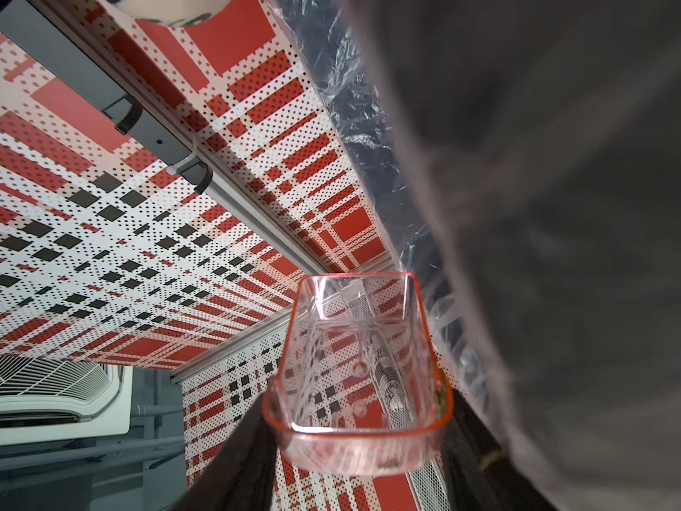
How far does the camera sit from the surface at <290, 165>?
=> 16.7 in
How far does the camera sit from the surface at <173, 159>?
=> 12.3 in
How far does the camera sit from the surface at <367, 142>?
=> 8.4 in
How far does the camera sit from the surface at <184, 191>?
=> 15.3 in
